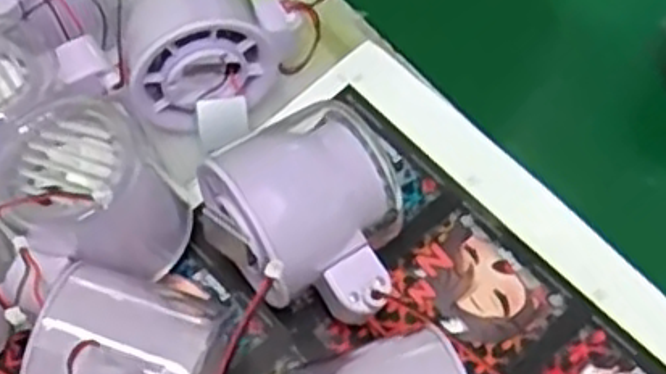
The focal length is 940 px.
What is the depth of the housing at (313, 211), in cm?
34.5
